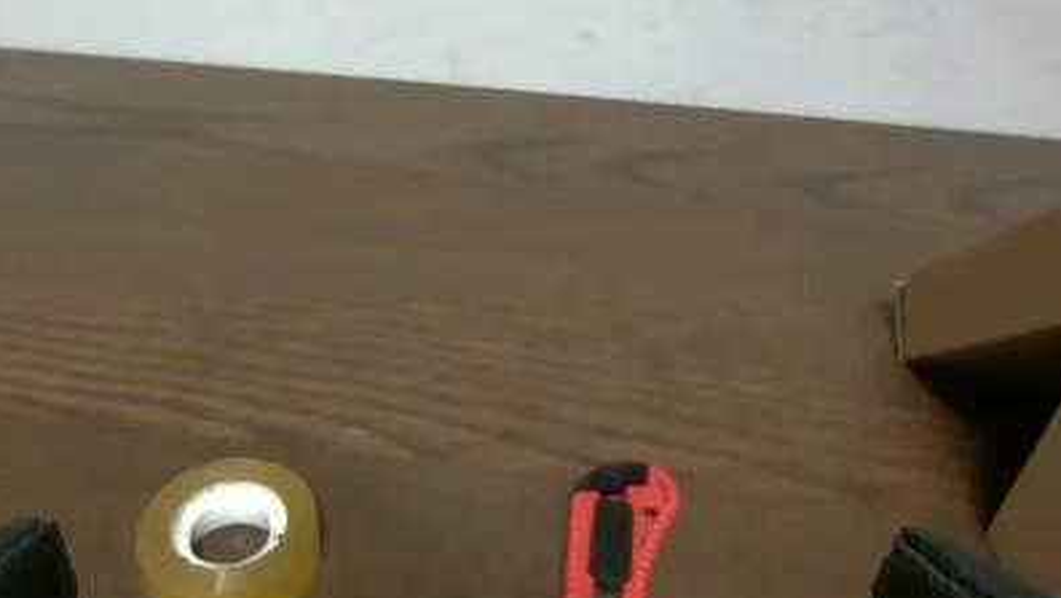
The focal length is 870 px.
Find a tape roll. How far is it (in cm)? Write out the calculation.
Pixel: (213, 596)
Opposite edges: (137, 544), (317, 544)
Size in the image = 317 - 137 = 180 px
Physical size ~ 5.6 cm
Depth = focal length * physical size / size in the image = 870 * 5.6 / 180 = 27.1 cm
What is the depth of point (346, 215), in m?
0.469
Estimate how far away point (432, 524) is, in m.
0.303
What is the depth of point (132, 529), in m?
0.296
